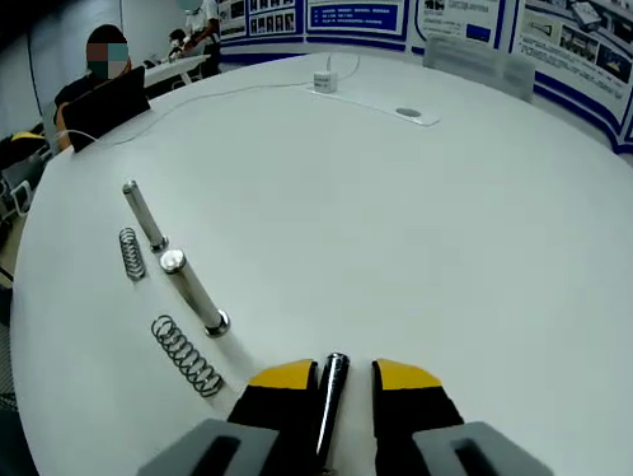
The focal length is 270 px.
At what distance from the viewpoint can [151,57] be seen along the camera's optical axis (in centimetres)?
224.7

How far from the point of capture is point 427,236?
180 mm

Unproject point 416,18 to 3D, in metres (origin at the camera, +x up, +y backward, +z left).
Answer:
(1.721, -1.450, -0.714)

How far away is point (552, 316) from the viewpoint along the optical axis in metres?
0.121

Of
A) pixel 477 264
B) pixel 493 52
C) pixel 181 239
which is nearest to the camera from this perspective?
pixel 477 264

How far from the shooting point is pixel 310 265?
16.7 cm

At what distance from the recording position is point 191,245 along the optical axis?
0.606 feet

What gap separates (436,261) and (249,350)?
0.127m

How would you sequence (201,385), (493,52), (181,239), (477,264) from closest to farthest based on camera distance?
(201,385)
(477,264)
(181,239)
(493,52)

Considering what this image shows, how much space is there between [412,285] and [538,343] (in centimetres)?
9.3

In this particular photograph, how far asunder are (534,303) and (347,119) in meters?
0.313

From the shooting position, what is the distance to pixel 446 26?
1.330 meters

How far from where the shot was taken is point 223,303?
0.150 meters

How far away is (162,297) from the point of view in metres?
0.153

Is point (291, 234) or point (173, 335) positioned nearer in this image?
point (173, 335)

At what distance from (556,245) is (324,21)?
111.82 inches

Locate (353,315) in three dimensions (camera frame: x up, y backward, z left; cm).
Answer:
(-4.2, -14.1, -2.0)

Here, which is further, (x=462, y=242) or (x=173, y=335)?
(x=462, y=242)

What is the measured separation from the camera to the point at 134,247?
0.175 metres

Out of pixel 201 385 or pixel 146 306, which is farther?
pixel 146 306

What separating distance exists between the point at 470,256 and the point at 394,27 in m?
2.336

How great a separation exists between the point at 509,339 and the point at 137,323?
22.8 cm

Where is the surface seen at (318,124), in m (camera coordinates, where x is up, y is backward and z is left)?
(0.149, -0.329, 0.000)
